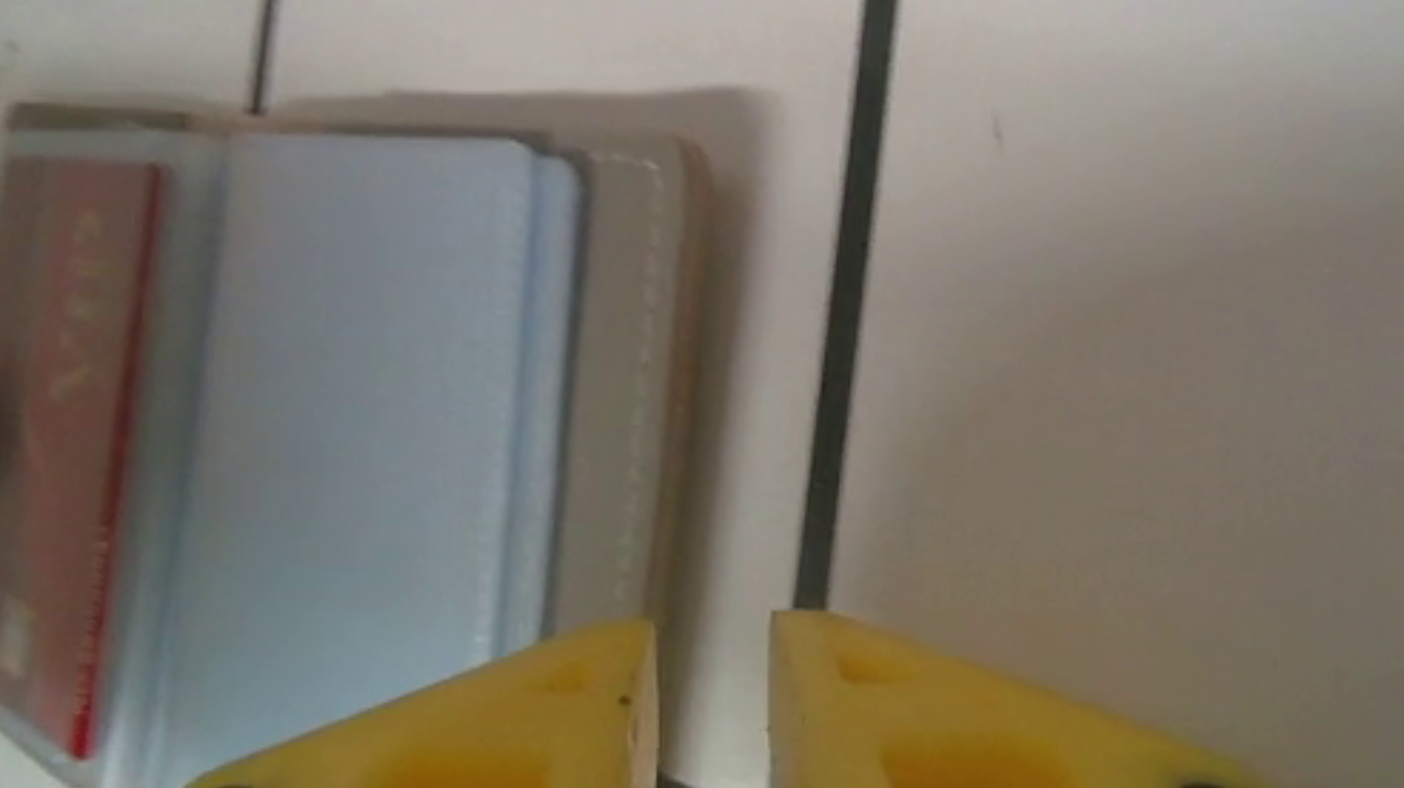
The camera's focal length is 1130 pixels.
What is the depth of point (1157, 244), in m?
0.094
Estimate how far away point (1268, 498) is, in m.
0.088
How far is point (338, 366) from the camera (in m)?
0.137
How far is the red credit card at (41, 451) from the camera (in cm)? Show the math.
True span ≈ 8.6 cm
Edges: (10, 709), (77, 159)
Apparent span = sqrt((77 - 10)^2 + (709 - 159)^2) = 554 px
Depth = focal length * true span / apparent span = 1130 * 8.6 / 554 = 17.5 cm
